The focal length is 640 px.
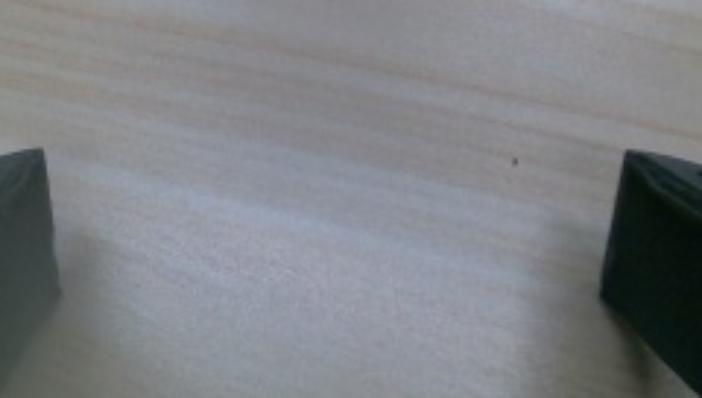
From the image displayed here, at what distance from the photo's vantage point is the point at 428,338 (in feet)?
0.336

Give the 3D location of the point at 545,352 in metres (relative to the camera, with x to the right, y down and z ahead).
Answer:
(0.029, 0.023, 0.104)

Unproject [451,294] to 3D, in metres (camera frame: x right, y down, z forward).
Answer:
(0.016, 0.015, 0.105)

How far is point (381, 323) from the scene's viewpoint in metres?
0.102

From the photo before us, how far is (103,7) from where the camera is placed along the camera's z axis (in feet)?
0.391

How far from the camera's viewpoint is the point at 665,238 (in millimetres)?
82

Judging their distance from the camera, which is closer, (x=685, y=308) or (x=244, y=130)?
(x=685, y=308)

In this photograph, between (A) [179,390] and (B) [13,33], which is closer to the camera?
(A) [179,390]

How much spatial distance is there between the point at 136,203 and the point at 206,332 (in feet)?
0.082

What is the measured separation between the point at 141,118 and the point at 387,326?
0.182 ft

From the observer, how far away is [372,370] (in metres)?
0.099

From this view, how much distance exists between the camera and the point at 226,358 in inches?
3.82

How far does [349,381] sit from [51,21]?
87mm

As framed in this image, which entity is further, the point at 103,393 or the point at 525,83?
the point at 525,83

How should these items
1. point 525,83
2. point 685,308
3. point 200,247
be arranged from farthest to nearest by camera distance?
point 525,83 → point 200,247 → point 685,308

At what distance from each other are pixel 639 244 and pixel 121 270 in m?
0.075

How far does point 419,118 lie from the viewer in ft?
0.385

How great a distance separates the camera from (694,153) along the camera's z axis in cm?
12.1

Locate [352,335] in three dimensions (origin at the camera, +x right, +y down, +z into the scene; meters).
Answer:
(0.000, 0.021, 0.101)

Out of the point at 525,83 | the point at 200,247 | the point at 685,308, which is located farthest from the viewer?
the point at 525,83

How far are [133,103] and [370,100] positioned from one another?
44 mm

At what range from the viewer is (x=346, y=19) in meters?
0.125
